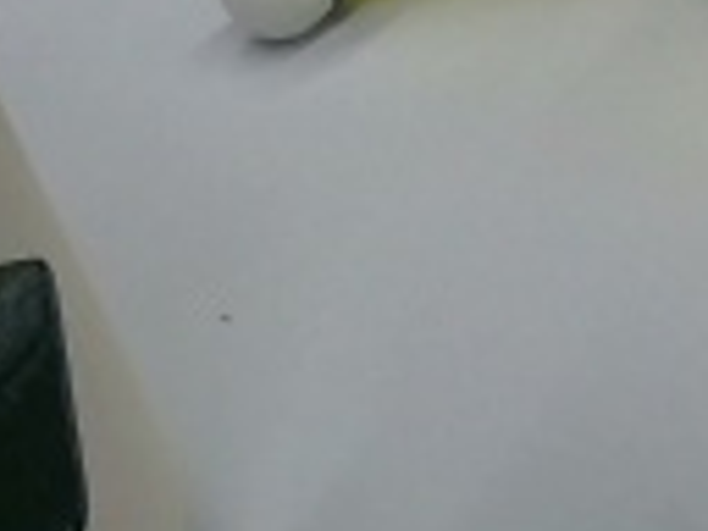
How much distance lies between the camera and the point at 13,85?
30.2cm

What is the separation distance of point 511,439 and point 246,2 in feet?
0.456

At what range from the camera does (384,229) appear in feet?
0.738

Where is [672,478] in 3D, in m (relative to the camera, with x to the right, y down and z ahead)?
(0.045, 0.030, 0.165)

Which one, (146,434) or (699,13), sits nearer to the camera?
(146,434)

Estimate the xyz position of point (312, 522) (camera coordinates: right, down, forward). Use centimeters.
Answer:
(-0.6, 3.8, 17.7)

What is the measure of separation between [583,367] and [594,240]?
0.031 metres

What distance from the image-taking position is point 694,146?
22.0 cm

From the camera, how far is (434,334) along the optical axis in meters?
0.200

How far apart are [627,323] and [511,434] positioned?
0.028 m

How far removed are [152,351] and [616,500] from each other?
0.089 m

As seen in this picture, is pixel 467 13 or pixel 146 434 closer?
pixel 146 434

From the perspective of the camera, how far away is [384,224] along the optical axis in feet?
0.744

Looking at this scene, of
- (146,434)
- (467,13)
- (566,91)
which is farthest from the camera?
(467,13)

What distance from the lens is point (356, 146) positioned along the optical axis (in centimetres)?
24.8

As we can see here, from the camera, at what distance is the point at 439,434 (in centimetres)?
18.4

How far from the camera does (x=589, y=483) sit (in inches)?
6.63

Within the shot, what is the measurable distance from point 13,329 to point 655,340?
0.118 metres

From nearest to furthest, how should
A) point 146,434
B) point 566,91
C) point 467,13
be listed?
point 146,434 → point 566,91 → point 467,13

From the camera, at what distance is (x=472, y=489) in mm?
174

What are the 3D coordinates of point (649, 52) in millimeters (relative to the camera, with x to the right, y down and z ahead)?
(62, -44, 247)

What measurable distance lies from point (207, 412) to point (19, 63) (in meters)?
0.143
